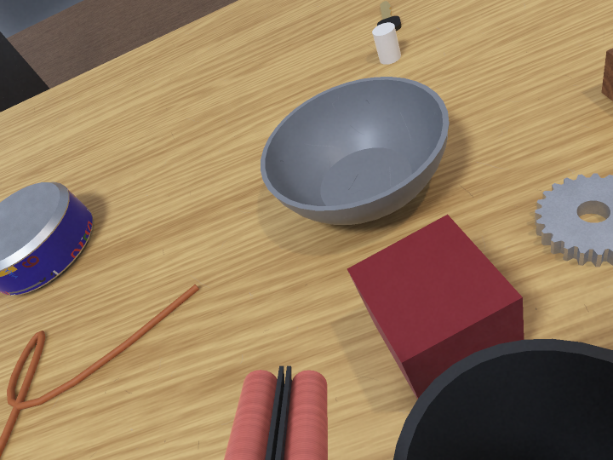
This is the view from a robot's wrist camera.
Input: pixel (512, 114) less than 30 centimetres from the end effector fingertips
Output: Yes.
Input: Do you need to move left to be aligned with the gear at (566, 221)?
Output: No.
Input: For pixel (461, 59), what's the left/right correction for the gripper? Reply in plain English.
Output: The sideways correction needed to align the end effector with pixel (461, 59) is 10.5 centimetres right.
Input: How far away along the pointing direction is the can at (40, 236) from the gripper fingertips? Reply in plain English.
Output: Along the gripper's pointing direction, the can at (40, 236) lies ahead of the fingertips by 19.6 centimetres.
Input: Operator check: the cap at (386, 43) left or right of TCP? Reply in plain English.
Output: Relative to my fingers, the cap at (386, 43) is on my right.
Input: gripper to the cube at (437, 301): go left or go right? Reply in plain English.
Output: The cube at (437, 301) lies to the gripper's right.
